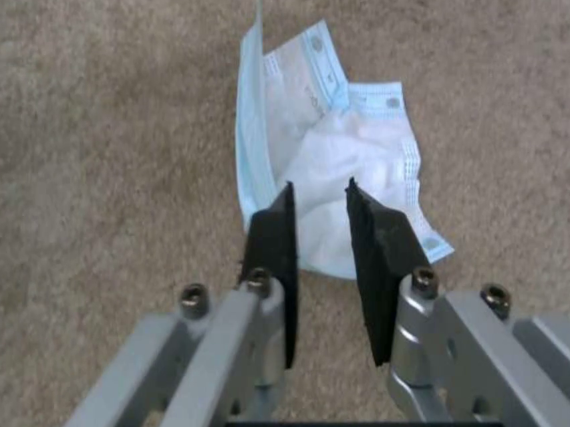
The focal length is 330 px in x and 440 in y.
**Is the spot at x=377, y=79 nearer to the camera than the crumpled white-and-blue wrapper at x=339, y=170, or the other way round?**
The crumpled white-and-blue wrapper at x=339, y=170, it seems.

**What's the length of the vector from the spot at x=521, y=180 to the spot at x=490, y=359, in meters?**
Roughly 0.135 meters in a straight line.

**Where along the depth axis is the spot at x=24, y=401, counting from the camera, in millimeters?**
136 millimeters or so.

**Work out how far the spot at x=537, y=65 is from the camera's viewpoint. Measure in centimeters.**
About 18.6 centimeters.

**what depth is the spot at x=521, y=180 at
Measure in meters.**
The spot at x=521, y=180 sits about 0.162 meters away.

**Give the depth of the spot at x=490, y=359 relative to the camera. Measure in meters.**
The spot at x=490, y=359 sits about 0.060 meters away.

